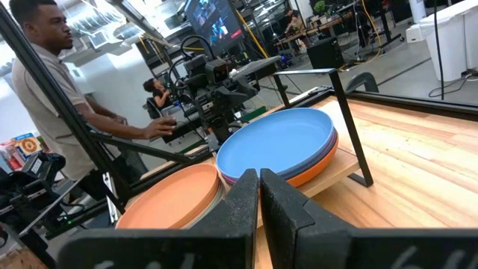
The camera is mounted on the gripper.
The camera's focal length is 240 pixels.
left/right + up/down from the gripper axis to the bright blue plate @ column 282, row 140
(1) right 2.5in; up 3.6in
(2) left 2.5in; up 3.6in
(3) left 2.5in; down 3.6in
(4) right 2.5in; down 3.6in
(4) right 2.5in; down 3.6in
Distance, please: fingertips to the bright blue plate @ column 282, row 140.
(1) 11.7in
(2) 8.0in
(1) 11.7in
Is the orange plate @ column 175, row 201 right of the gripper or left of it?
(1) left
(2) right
(1) left
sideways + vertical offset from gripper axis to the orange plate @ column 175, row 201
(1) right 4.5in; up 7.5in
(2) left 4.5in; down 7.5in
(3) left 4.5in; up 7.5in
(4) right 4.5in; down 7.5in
(2) left 4.5in; down 7.5in
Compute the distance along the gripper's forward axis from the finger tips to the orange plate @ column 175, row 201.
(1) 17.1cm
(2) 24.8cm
(2) 24.8cm
